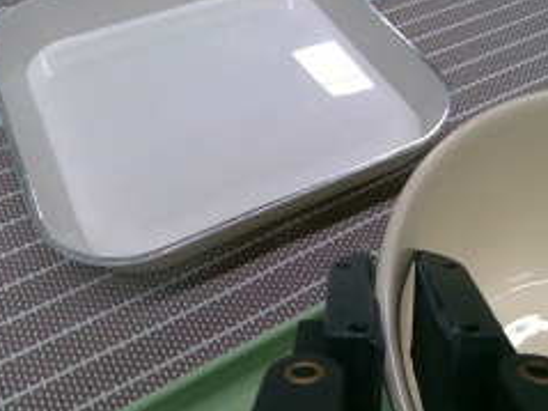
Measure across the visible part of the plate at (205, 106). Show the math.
Real size ~ 15.1 cm
Edge pixels: (20, 157), (400, 38)
Size in the image = sqrt((400 - 20)**2 + (157 - 38)**2) = 398 px
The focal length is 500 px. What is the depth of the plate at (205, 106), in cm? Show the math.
Distance from the camera = focal length * real size / size in the image = 500 * 15.1 / 398 = 19.0 cm
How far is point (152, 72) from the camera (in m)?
0.21
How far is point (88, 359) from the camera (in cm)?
14.5
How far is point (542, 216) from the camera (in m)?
0.13
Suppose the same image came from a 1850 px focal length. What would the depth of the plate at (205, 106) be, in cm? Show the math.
Distance from the camera = focal length * real size / size in the image = 1850 * 15.1 / 398 = 70.2 cm
